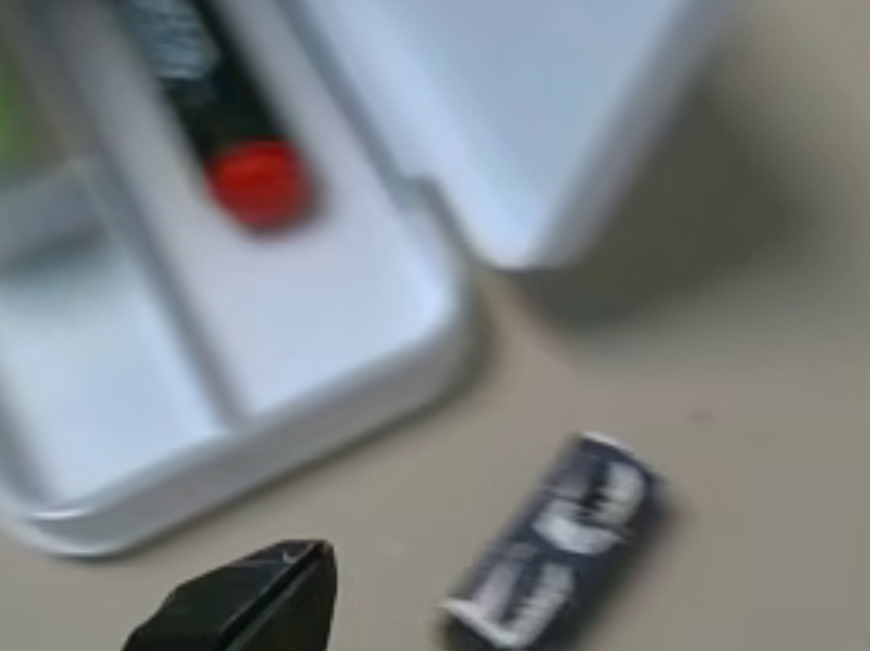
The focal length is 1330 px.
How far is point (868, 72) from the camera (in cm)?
26.1
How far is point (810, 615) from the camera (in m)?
0.22
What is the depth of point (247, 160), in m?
0.23
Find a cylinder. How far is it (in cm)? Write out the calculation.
Position in the image: (558, 568)
Edges: (508, 527), (605, 600)
Size in the image = sqrt((605 - 508)^2 + (600 - 527)^2) = 121 px
Real size: about 2.0 cm
Depth = focal length * real size / size in the image = 1330 * 2.0 / 121 = 22.0 cm
